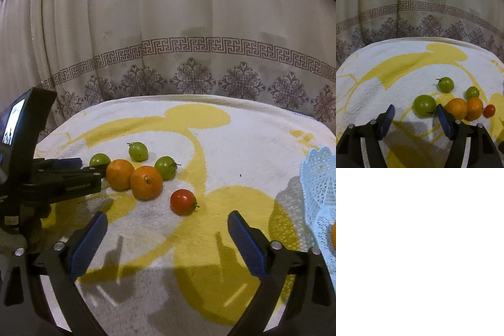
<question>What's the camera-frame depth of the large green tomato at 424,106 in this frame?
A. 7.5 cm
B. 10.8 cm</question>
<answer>B</answer>
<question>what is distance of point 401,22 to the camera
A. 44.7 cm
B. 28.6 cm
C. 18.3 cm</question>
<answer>B</answer>
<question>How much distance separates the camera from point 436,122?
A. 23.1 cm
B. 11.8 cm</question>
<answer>B</answer>
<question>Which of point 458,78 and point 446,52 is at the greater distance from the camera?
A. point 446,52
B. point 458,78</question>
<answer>A</answer>
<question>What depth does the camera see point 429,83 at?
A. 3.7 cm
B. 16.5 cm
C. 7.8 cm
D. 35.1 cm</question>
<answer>B</answer>
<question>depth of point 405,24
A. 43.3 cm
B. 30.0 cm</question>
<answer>B</answer>
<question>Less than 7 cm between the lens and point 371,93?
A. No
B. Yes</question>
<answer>A</answer>
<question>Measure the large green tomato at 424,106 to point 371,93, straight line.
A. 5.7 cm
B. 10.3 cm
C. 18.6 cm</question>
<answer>B</answer>
